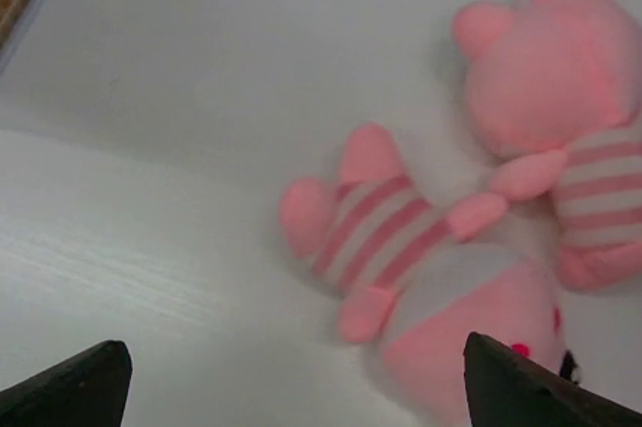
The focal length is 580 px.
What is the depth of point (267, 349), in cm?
37.8
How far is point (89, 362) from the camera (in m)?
0.124
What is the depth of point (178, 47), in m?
0.411
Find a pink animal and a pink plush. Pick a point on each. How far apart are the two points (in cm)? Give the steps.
Pink animal: at (421, 289), depth: about 30.9 cm
Pink plush: at (566, 65), depth: about 32.7 cm
Difference across the image: about 15.2 cm
Depth difference = 32.7 - 30.9 = 1.8 cm
Distance = sqrt(difference across the image^2 + depth difference^2) = sqrt(15.2^2 + 1.8^2) = 15.3 cm
